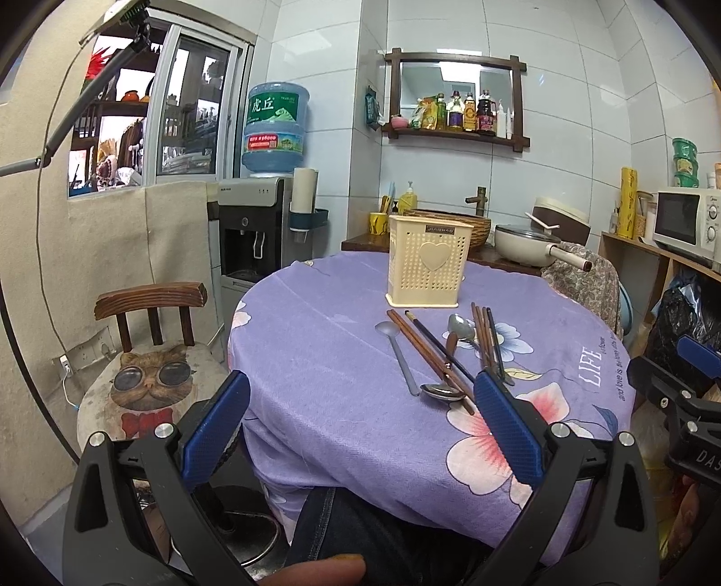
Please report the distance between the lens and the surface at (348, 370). approx. 30.3 cm
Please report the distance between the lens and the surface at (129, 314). approx. 70.3 cm
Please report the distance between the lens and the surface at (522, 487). approx. 15.0 cm
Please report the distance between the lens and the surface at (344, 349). approx. 34.5 cm
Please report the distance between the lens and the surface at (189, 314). approx. 49.5 cm
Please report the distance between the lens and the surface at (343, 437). approx. 21.2 cm
